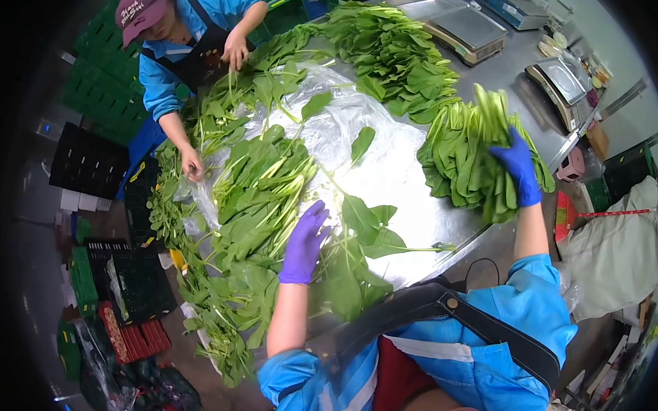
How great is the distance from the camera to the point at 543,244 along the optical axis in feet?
0.840

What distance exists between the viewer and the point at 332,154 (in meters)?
0.627

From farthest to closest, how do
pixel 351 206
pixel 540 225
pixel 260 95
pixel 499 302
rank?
pixel 260 95 → pixel 351 206 → pixel 540 225 → pixel 499 302

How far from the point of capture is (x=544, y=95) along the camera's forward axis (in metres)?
0.459

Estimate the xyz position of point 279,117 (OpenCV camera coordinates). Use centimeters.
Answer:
(-16.0, -28.3, 66.7)

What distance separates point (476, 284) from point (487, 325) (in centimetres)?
103.0

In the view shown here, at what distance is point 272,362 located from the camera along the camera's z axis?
11.61 inches

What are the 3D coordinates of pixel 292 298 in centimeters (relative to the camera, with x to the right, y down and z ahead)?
(-6.8, 16.7, 37.4)

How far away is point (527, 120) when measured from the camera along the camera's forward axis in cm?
49.5

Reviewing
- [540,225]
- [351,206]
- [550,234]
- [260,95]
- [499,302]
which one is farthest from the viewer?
[550,234]

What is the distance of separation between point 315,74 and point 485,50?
64.4cm

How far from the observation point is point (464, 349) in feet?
0.448

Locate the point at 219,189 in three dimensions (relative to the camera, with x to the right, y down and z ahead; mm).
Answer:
(-327, -52, 609)

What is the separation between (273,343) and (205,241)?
45.4 centimetres

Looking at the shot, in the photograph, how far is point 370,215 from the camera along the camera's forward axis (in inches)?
21.88

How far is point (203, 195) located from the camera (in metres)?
0.676

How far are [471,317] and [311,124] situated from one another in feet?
2.081

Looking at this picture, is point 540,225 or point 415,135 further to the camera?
point 415,135

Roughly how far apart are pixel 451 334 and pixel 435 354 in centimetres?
5.5

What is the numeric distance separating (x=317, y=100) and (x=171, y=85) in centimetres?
53.1

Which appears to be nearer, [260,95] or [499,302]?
[499,302]

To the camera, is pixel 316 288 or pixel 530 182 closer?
pixel 530 182

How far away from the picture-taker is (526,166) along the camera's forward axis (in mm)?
269
